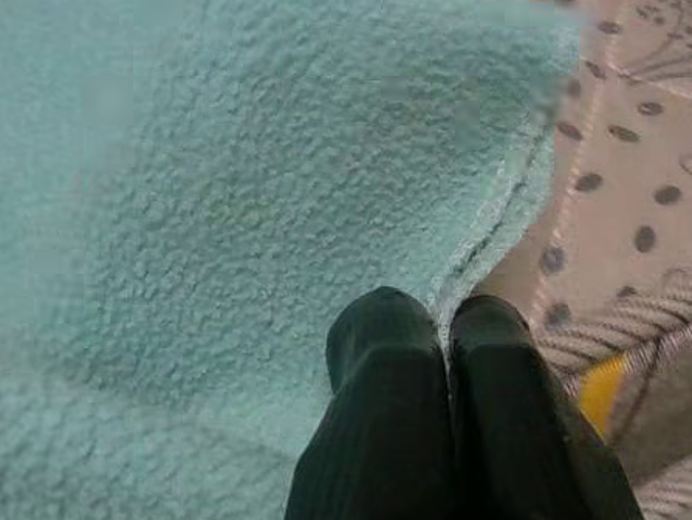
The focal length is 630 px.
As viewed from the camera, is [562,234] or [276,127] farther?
[562,234]

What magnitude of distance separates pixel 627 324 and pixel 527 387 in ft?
0.242

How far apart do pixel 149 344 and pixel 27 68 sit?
0.058 m

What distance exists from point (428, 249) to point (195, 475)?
1.99 inches

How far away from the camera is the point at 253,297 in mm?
98

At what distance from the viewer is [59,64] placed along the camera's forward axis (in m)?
0.113

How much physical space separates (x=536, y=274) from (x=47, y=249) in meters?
0.088

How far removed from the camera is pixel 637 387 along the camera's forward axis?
0.136 meters

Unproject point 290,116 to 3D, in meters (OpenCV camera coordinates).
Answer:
(-0.008, -0.022, 0.098)

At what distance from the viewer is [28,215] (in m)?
0.099

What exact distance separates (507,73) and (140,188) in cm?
6.1

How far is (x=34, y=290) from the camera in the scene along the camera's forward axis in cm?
9.3

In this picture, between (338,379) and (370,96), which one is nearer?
(338,379)

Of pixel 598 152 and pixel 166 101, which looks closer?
pixel 166 101

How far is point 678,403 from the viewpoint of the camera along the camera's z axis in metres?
0.143

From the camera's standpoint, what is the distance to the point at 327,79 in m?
0.097

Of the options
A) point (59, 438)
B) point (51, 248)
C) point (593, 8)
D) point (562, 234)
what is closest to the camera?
point (59, 438)

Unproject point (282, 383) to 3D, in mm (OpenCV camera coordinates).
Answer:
(-9, 19, 95)

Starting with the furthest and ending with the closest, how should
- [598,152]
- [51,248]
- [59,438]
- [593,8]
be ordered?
[593,8]
[598,152]
[51,248]
[59,438]

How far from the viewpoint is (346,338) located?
7.9cm

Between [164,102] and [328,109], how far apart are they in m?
0.025

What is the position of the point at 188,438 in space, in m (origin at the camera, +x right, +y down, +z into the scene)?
(-0.020, 0.023, 0.080)

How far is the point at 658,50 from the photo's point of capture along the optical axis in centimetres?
19.1
